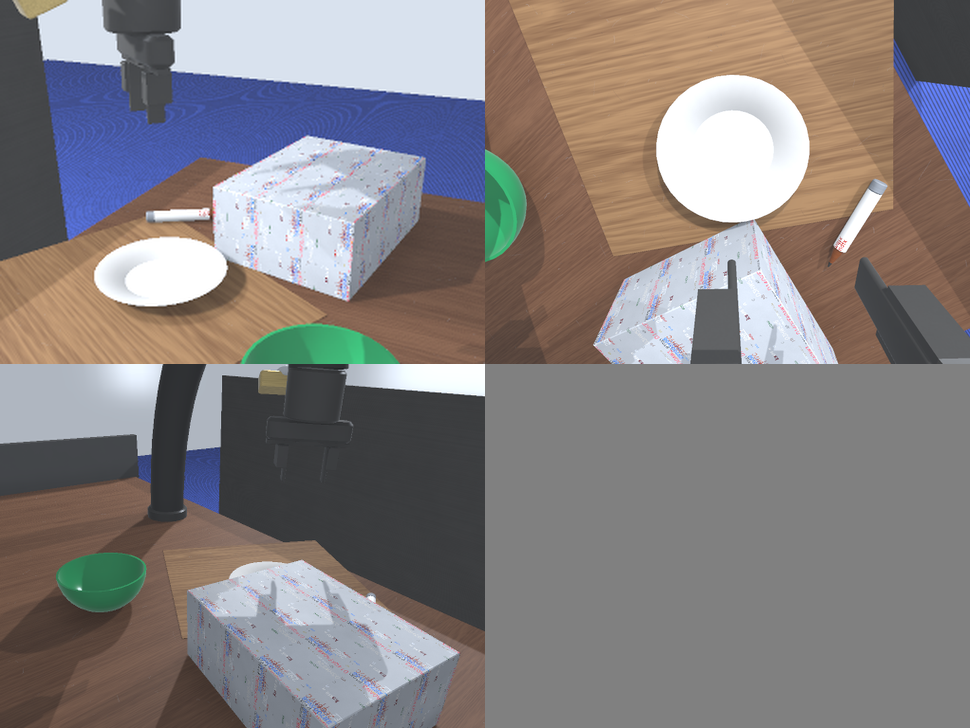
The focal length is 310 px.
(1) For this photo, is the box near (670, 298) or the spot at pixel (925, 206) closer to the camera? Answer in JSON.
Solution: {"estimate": "box near (670, 298)"}
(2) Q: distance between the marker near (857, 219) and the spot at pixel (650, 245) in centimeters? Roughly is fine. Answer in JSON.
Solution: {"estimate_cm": 23}
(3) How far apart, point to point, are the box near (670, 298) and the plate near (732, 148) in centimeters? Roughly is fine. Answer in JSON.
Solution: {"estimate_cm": 15}
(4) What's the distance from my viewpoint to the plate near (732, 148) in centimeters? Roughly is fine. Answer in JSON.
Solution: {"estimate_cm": 30}
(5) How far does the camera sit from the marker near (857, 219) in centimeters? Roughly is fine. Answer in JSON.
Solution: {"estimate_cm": 32}
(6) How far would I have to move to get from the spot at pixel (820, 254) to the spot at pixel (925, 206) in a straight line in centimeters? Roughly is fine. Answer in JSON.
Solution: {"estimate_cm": 12}
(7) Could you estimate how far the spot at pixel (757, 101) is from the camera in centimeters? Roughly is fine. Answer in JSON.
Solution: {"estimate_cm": 28}
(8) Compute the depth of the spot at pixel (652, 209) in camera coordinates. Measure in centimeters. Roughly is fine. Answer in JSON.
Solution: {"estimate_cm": 33}
